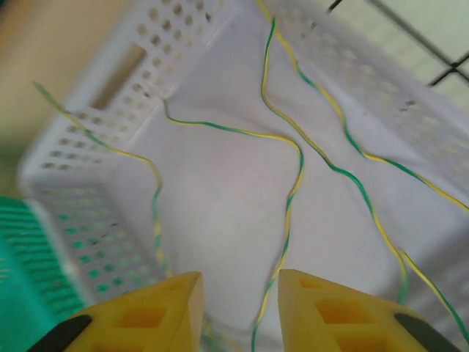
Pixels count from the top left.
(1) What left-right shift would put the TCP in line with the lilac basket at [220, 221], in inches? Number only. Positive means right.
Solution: -0.6
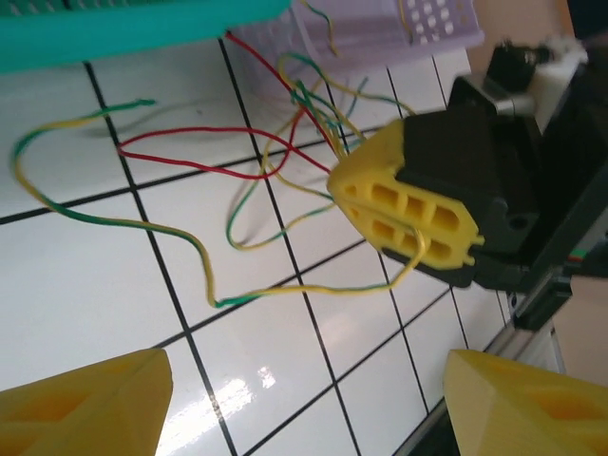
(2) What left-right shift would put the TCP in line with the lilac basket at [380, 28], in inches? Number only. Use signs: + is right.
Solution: 3.2
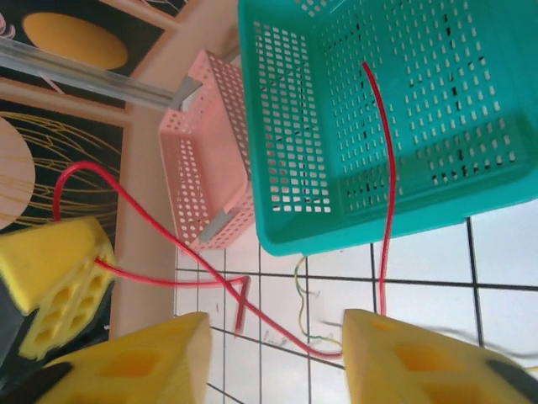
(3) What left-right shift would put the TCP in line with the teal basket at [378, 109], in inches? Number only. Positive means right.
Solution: 4.7
